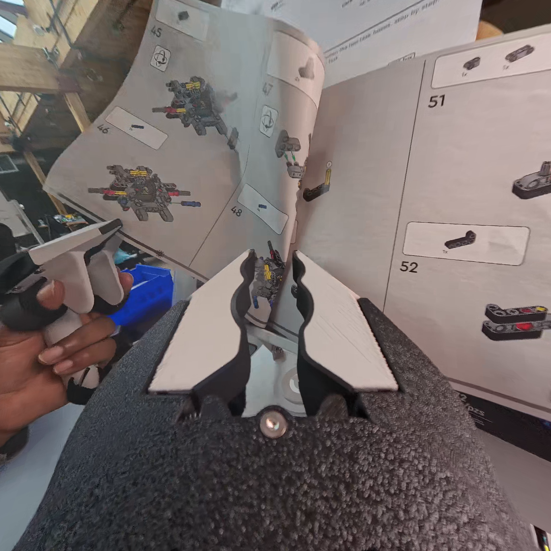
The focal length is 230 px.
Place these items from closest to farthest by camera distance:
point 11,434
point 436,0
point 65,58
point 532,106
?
point 532,106, point 436,0, point 11,434, point 65,58

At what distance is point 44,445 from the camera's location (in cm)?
35.1

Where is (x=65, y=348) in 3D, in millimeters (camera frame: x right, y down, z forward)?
(-174, 61, 191)

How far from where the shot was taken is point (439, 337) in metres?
0.138

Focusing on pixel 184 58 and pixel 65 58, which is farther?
pixel 65 58

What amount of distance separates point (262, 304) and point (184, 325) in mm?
121

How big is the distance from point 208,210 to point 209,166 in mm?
37

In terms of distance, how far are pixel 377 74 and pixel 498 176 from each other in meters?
0.101

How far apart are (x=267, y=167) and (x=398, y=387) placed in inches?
6.55

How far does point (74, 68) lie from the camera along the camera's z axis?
414.4 centimetres

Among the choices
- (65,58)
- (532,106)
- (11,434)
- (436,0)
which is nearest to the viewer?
(532,106)

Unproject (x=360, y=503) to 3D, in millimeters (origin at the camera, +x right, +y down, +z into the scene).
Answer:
(15, 40, 41)

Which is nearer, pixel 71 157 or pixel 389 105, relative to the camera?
pixel 389 105

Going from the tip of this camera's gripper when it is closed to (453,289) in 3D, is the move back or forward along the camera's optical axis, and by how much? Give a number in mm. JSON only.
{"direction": "back", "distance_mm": 19}

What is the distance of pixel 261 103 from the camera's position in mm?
171

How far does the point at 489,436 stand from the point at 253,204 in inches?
13.42

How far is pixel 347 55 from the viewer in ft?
0.576

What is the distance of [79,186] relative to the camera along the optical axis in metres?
0.192

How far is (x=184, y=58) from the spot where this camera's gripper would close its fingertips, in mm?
193

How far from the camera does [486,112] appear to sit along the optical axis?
12.3 centimetres

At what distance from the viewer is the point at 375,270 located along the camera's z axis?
15.9cm

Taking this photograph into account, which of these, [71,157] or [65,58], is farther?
[65,58]

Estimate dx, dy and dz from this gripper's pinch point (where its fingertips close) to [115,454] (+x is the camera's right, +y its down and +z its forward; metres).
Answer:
(-0.035, 0.053, -0.103)

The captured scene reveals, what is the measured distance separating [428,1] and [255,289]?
22.0cm

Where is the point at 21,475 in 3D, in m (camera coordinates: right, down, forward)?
(-0.349, 0.275, 0.317)

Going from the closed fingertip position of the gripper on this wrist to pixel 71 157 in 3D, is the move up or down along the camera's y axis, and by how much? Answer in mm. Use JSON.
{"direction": "up", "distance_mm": 85}

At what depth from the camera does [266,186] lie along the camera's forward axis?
0.182m
